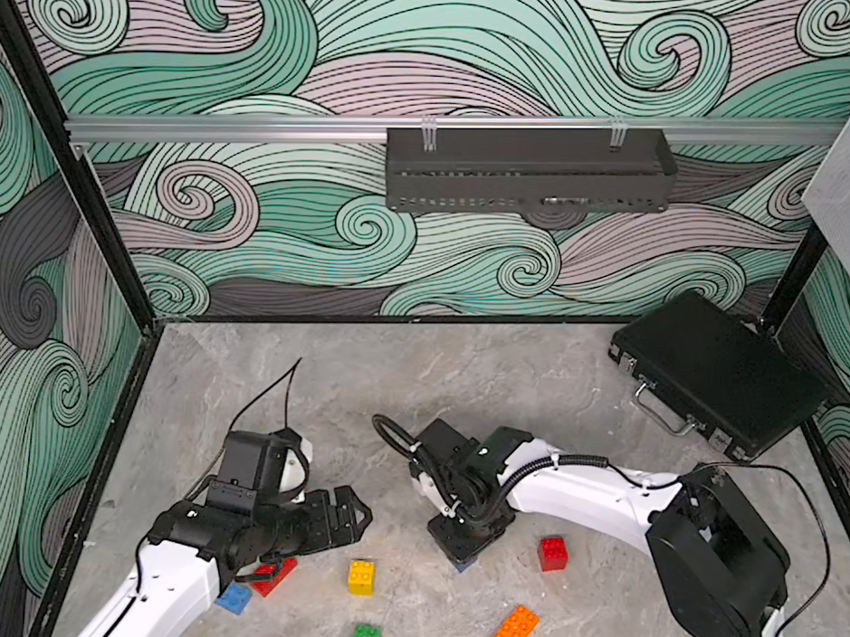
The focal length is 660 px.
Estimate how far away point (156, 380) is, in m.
1.150
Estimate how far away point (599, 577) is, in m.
0.915
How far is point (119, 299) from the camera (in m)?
1.193
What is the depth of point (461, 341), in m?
1.210
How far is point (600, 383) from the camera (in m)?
1.147
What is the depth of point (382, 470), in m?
1.034
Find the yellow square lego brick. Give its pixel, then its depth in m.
(362, 575), 0.880 m
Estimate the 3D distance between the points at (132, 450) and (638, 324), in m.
0.875
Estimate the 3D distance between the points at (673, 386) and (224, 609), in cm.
75.8
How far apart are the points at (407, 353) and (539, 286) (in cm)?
27.9
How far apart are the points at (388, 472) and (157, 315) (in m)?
0.592
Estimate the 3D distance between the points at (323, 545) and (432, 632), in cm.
24.5
